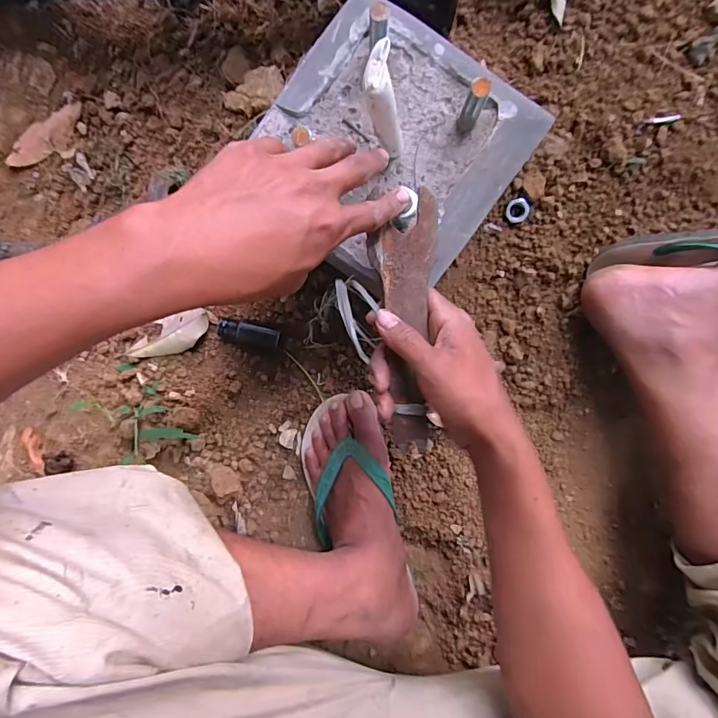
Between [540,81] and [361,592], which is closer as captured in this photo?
[361,592]

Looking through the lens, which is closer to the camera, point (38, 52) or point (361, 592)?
point (361, 592)

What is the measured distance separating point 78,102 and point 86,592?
56.7 cm

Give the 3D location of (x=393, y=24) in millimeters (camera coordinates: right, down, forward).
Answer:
(30, -288, 385)

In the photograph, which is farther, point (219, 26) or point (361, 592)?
point (219, 26)

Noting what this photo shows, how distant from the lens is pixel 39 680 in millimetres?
224

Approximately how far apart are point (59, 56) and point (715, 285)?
76.5 centimetres

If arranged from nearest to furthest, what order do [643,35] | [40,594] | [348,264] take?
[40,594] < [348,264] < [643,35]

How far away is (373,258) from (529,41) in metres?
0.35

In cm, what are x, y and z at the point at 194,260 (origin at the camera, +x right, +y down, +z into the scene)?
(-8.3, -5.0, 22.5)

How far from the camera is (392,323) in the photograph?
0.35m

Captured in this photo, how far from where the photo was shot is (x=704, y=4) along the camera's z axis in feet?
1.57

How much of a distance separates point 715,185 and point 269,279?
508mm

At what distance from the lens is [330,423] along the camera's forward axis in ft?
1.66

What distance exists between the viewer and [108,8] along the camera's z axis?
0.54 metres

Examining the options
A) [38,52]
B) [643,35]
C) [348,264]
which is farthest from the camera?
[38,52]

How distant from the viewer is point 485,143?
1.254 ft

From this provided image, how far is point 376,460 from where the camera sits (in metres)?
0.47

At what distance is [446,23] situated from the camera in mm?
460

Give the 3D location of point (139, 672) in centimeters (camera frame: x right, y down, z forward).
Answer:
(-12.7, 18.1, 25.9)

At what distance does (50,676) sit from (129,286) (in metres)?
0.20

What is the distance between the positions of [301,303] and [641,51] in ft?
1.50

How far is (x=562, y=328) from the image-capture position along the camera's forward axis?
0.50 meters
